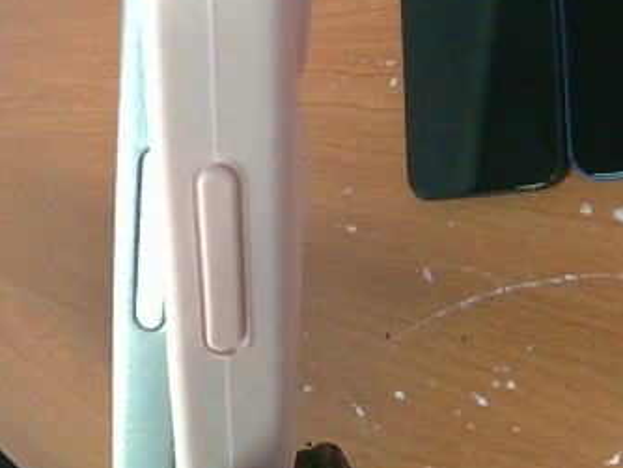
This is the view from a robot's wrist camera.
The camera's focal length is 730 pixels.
1. Report the depth value at point [86, 112].
(A) 54.1cm
(B) 571.8cm
(C) 260.6cm
(D) 118.8cm
(A)
2. Say whether point [230, 407] is located less than 4.1cm from the camera that shot this.
(A) No
(B) Yes
(A)
3. Say which is nearer to the lens: point [168, 314] or point [314, 275].
(A) point [168, 314]
(B) point [314, 275]
(A)
